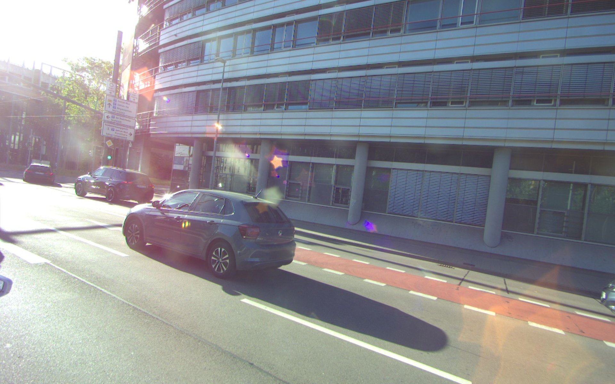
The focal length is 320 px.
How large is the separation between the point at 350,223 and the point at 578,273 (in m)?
8.87

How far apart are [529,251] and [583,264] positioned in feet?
5.32

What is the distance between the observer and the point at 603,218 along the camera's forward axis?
12.0 meters

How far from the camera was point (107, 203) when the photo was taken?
15.7m

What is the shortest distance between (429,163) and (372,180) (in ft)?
9.50

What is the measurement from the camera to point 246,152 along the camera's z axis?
20.2 metres

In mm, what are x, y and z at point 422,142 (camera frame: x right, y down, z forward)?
(4955, -2448, 13780)

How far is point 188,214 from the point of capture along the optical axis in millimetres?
5983

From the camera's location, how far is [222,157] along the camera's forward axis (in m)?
21.1

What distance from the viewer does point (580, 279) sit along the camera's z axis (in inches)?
404

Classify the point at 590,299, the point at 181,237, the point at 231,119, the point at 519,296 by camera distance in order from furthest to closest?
the point at 231,119 → the point at 590,299 → the point at 519,296 → the point at 181,237

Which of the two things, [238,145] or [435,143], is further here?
[238,145]

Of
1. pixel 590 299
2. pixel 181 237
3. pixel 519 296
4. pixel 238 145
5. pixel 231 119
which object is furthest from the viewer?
pixel 238 145

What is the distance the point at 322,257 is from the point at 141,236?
461cm

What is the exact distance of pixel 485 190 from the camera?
44.4ft

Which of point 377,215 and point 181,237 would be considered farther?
point 377,215

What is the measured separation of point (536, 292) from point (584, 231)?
5.96m

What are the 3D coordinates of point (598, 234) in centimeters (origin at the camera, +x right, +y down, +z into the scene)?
(1105, 124, 1207)

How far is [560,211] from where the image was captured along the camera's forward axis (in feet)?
41.1

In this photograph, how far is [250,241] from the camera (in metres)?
5.20

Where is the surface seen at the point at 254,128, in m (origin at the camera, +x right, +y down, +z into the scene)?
(-3.12, -3.97, 18.16)

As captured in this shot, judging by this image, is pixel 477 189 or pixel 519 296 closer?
pixel 519 296

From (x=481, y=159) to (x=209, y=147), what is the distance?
54.8ft
